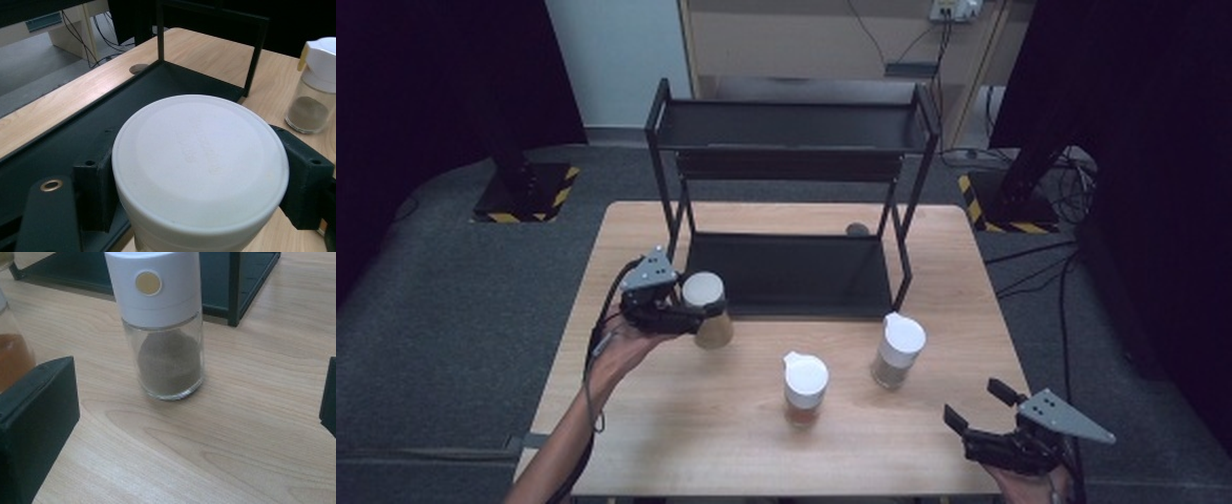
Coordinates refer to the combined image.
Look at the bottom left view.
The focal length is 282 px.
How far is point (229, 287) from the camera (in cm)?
28.7
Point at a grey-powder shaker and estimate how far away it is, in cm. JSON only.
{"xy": [162, 308], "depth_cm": 17.7}
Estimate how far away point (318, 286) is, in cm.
37.1
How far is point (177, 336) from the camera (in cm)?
19.6
